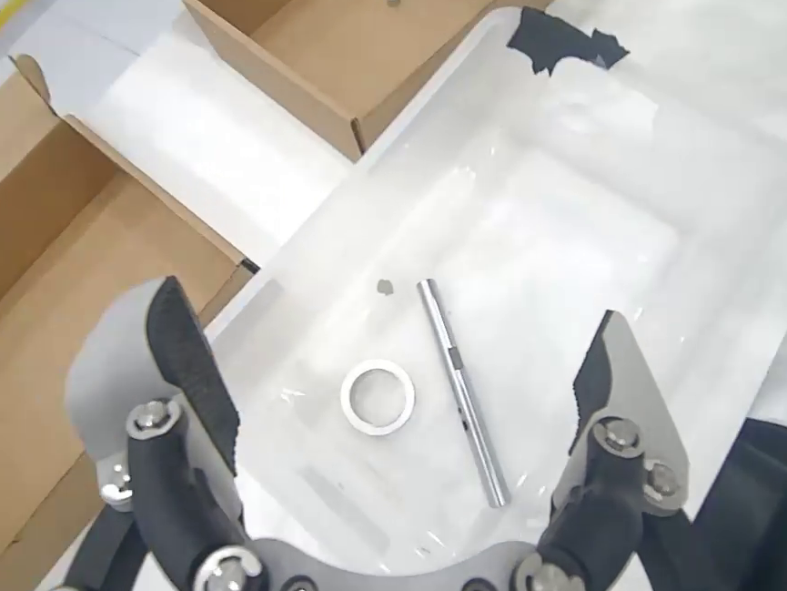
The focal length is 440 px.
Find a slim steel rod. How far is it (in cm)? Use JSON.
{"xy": [461, 390], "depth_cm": 29.3}
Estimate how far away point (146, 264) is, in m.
0.355
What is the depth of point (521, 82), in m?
0.352
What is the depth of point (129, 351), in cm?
9.1
